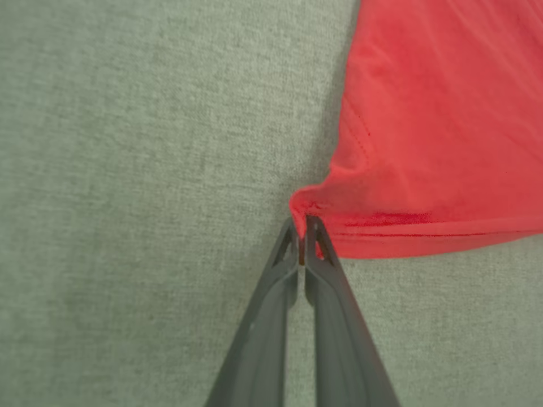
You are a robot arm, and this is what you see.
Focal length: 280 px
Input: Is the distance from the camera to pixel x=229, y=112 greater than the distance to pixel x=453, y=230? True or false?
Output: False
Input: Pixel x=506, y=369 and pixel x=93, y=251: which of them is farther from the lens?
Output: Pixel x=506, y=369
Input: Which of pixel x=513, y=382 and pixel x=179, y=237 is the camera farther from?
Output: Pixel x=513, y=382
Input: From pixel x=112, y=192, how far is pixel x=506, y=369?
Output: 19.6 centimetres
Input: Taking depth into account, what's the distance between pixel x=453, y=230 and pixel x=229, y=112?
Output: 11.5 centimetres
